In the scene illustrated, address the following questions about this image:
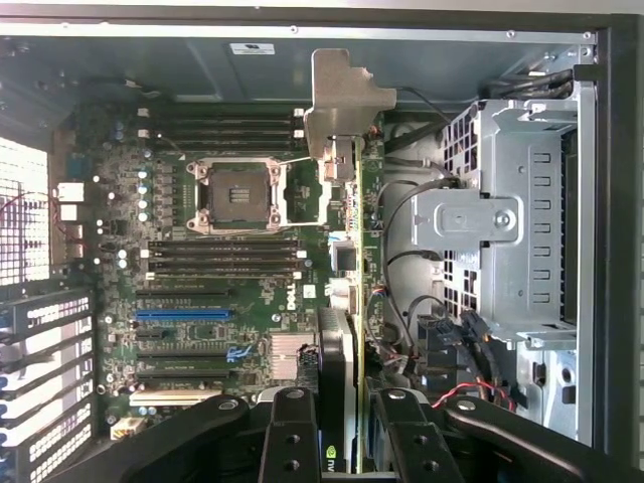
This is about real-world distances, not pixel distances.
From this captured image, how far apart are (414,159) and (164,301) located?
290 mm

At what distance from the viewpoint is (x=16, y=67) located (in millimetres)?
269

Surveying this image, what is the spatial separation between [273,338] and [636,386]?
28.5 centimetres

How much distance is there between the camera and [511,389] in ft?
1.04

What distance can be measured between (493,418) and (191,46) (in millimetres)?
287

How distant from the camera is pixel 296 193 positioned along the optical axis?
38.9 cm

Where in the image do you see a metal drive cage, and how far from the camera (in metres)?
[514, 220], 0.319 metres

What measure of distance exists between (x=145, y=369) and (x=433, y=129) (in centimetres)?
37.6

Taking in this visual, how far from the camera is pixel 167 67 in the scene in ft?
1.03

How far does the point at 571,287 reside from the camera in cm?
31.9

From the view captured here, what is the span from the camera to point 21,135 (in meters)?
0.31

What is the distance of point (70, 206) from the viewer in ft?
1.17

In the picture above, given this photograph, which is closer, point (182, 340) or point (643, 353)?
point (643, 353)

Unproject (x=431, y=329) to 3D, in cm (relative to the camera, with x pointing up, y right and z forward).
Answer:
(-6.7, 8.9, 31.8)

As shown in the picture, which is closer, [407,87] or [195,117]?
[407,87]

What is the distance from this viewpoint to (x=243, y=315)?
39.1 cm

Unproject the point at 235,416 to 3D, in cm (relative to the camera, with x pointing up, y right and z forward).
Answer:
(-4.1, -2.0, 9.5)

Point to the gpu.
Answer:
(349, 272)

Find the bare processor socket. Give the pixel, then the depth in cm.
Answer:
(242, 192), 38.7 cm

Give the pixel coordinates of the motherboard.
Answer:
(230, 262)

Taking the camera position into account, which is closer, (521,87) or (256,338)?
(521,87)
